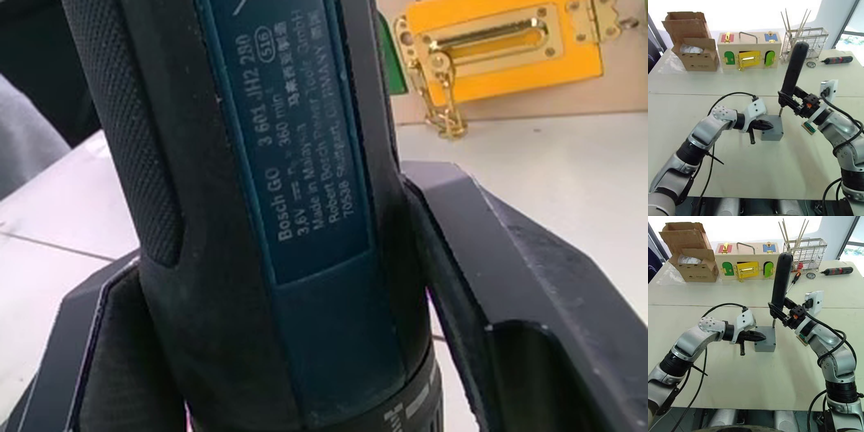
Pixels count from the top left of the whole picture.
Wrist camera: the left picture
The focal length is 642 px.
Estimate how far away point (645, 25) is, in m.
0.33
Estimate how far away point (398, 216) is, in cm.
7.5
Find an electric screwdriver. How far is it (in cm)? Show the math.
Pixel: (249, 139)
Opposite edges: (114, 161), (387, 95)
Span in pixels = √((387 - 114)² + (161 - 95)²) = 281 px
True span ≈ 3.0 cm
Depth = focal length × true span / span in pixels = 642 × 3.0 / 281 = 6.9 cm
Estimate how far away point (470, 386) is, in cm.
6.5
